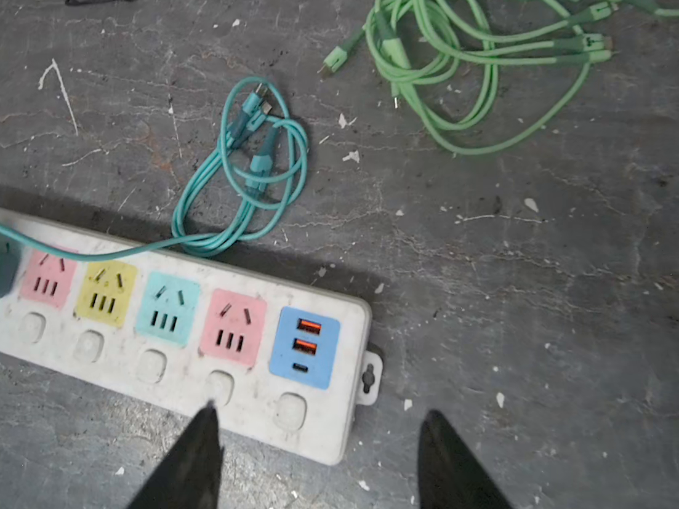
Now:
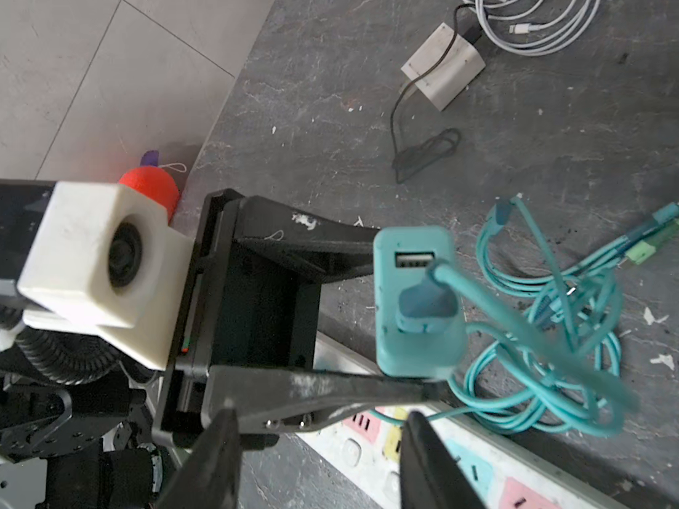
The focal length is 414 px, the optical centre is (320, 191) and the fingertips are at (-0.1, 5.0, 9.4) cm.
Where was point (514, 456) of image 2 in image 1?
[221, 267]
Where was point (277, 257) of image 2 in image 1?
out of view
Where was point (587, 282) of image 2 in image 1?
[292, 97]
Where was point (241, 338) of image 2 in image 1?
out of view
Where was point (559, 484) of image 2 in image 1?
[261, 278]
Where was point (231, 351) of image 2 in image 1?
out of view
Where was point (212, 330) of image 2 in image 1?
out of view
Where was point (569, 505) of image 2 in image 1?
[270, 294]
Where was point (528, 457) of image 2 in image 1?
[235, 267]
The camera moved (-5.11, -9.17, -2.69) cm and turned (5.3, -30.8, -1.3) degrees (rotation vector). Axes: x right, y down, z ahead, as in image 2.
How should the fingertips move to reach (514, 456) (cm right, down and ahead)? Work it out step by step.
Match in image 1: (221, 267)
Lens distortion: small, but non-square pixels can throw off triangulation
Estimated depth: about 26.0 cm
Right of the camera: about 12.3 cm
Down from the camera: about 15.6 cm
Offset = (right, down, depth) - fingertips = (12.3, 15.6, 26.0) - (-0.1, 5.0, 9.4) = (12.4, 10.6, 16.6) cm
Between the fingers? no
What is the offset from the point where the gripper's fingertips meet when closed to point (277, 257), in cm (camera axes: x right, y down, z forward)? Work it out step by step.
Match in image 1: out of view, so can't triangulate
Estimated depth: about 18.9 cm
Right of the camera: about -1.9 cm
Down from the camera: about 2.8 cm
Offset = (right, down, depth) - fingertips = (-1.9, 2.8, 18.9) - (-0.1, 5.0, 9.4) = (-1.8, -2.2, 9.5) cm
Between the fingers? no
